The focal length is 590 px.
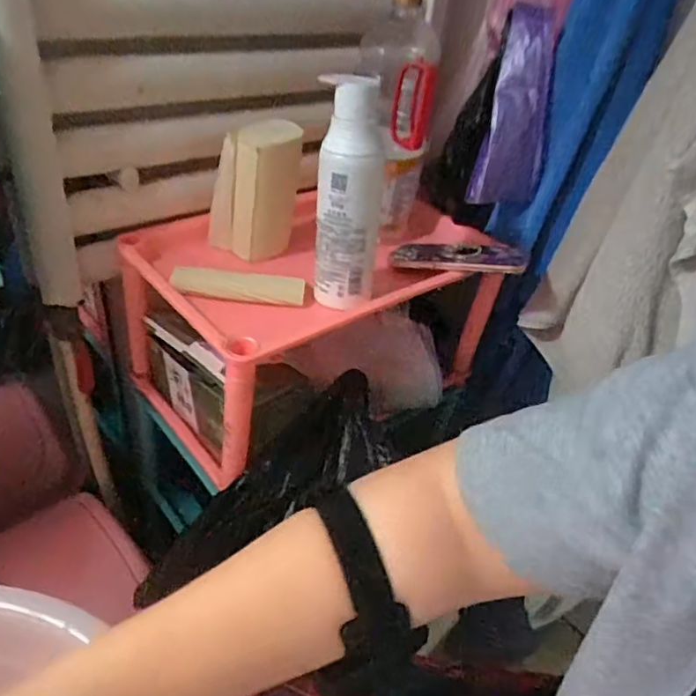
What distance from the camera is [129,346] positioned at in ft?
2.568

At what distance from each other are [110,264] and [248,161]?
0.695ft

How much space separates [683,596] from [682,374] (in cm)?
8.9

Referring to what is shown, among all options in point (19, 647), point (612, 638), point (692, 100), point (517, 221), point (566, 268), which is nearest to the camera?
point (612, 638)

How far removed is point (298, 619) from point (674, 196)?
0.591 m

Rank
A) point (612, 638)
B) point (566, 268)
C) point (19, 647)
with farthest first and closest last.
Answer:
point (566, 268) > point (19, 647) > point (612, 638)

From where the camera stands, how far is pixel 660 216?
2.146ft

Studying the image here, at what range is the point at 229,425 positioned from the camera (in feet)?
1.918

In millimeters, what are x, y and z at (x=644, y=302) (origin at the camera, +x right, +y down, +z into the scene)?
(337, -51, 692)

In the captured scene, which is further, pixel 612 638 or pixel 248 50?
pixel 248 50

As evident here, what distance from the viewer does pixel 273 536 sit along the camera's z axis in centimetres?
29.9

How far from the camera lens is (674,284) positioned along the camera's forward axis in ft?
2.195

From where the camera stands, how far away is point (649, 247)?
2.200 ft

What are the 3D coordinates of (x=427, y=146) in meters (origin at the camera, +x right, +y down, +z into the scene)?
(0.102, -0.259, 0.773)

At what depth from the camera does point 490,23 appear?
2.558ft

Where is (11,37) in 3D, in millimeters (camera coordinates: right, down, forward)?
(-306, -282, 526)

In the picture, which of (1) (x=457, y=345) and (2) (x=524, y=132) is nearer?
(2) (x=524, y=132)

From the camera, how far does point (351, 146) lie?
0.558 meters

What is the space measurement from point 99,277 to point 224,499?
0.321 metres

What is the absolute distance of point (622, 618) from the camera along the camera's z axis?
259mm

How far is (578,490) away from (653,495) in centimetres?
3.0

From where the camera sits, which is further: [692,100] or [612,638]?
[692,100]

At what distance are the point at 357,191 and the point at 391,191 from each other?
0.646 ft
